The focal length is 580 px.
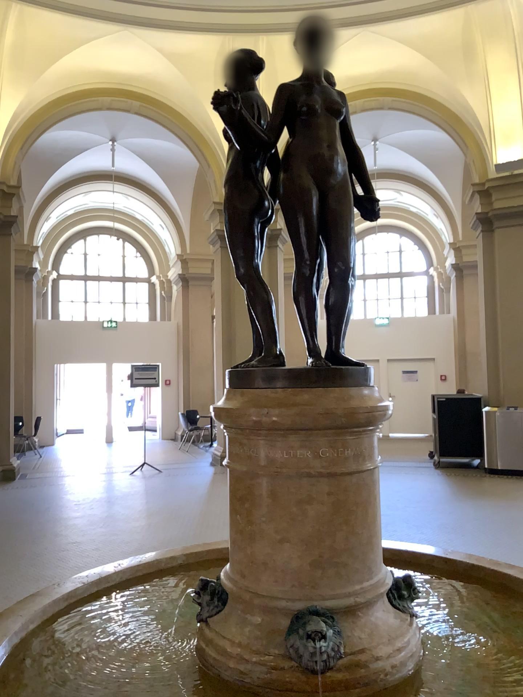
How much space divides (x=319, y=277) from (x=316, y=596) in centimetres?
84

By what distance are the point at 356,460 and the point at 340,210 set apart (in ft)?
2.28

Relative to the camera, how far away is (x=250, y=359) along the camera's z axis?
1677 mm

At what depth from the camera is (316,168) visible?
62.0 inches

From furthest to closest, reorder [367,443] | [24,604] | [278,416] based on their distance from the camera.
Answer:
[24,604], [367,443], [278,416]

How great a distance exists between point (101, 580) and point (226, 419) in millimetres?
1017

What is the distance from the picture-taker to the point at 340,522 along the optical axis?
1.53 metres

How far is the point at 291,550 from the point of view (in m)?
1.51

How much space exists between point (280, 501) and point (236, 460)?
0.55ft

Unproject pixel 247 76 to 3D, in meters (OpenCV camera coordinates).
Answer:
(-0.04, -0.82, 1.76)

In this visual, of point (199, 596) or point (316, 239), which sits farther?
point (199, 596)

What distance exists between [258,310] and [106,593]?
1.29 meters

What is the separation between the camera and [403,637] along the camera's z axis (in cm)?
154

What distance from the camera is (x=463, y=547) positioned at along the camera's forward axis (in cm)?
238

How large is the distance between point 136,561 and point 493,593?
139 cm

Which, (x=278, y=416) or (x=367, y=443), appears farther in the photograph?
(x=367, y=443)

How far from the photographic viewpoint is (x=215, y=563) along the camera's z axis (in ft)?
8.08

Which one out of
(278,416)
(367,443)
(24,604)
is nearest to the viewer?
(278,416)

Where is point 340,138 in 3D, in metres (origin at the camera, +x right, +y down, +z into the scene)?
(0.22, -0.59, 1.66)

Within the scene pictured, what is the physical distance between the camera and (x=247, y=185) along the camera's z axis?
5.54 feet

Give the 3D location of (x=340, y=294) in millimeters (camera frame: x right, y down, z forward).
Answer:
(218, -147, 1628)

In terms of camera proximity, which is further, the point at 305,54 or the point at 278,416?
the point at 305,54

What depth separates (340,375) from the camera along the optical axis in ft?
5.15
